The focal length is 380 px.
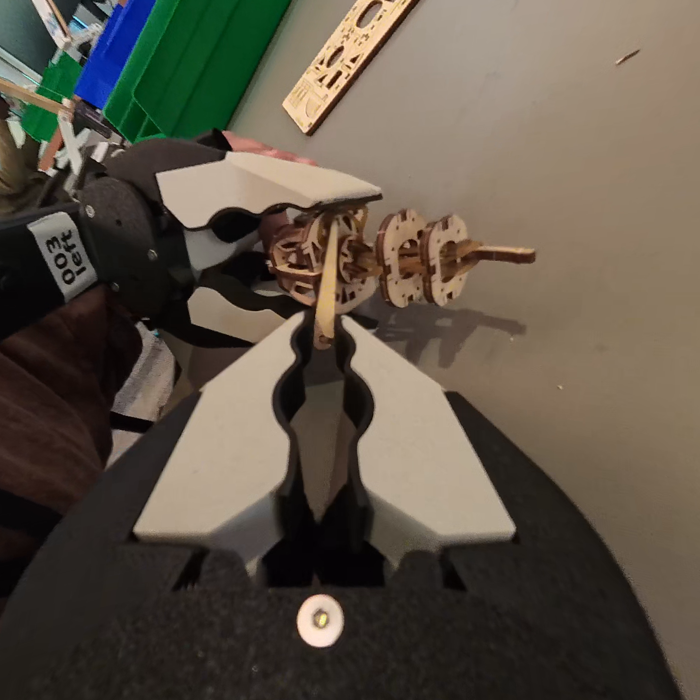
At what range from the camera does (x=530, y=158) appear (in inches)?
7.27

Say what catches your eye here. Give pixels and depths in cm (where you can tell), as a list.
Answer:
- small splinter (627, 57): 17.1 cm
- green bin (208, 26): 42.2 cm
- thin wooden strip (327, 282): 15.0 cm
- table (611, 345): 13.8 cm
- punched-out wooden sheet (375, 26): 31.1 cm
- model (370, 257)

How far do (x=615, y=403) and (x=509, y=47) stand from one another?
20.2 cm

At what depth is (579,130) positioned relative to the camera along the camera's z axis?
0.173 meters

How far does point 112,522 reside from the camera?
0.206 ft

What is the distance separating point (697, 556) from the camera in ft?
0.354

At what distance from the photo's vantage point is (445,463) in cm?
7.7

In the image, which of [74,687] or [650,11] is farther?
[650,11]

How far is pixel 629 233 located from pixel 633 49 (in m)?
0.089

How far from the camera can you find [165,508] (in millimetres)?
65

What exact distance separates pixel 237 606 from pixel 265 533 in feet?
0.064

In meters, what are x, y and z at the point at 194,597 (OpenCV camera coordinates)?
(-0.021, 0.034, 0.050)

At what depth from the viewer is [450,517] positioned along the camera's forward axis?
67mm

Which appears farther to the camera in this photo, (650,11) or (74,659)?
(650,11)

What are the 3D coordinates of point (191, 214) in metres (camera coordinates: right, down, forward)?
(-0.073, -0.062, 0.171)

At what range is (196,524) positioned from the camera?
6.3 centimetres

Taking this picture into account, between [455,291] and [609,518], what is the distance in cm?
8.7
